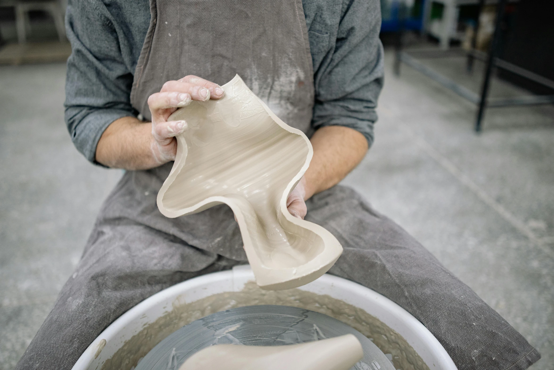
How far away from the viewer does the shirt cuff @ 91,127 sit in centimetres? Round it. Approx. 82 centimetres
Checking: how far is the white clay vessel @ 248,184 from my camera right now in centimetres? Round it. Approx. 72 centimetres
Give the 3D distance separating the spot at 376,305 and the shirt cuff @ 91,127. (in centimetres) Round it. Approx. 48 centimetres
